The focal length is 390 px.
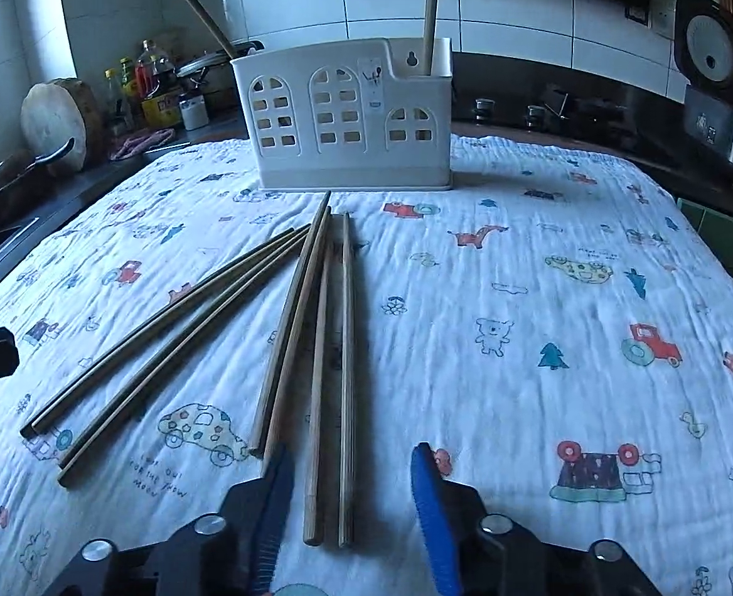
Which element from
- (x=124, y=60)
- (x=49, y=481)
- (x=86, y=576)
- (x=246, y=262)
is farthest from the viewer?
(x=124, y=60)

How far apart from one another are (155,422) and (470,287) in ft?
0.609

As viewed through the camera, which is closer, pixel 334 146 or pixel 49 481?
pixel 49 481

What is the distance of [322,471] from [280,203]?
0.261 m

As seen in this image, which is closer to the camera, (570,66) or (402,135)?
(402,135)

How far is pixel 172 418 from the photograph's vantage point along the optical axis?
160 millimetres

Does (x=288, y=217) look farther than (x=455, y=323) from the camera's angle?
Yes

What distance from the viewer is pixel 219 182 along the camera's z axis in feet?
1.376

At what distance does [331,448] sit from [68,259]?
0.366 m

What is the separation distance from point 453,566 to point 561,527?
7.9cm

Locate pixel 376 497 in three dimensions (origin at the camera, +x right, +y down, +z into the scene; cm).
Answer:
(0.4, 7.2, 12.8)

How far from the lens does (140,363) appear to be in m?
0.192

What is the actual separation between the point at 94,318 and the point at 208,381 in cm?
13.6

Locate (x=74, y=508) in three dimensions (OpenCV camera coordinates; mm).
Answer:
(-135, 91, 120)

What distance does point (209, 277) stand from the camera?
9.53 inches

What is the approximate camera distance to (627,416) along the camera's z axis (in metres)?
0.144

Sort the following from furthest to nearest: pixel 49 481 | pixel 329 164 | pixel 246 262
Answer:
pixel 329 164 > pixel 246 262 > pixel 49 481

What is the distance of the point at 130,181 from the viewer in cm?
51.6

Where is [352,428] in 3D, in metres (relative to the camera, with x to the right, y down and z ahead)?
(-0.005, 0.051, 0.147)

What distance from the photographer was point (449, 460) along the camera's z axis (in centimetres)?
13.8

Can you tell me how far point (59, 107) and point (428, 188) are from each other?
0.934 metres

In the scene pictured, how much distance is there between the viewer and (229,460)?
0.465 ft

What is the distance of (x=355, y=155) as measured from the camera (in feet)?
1.089
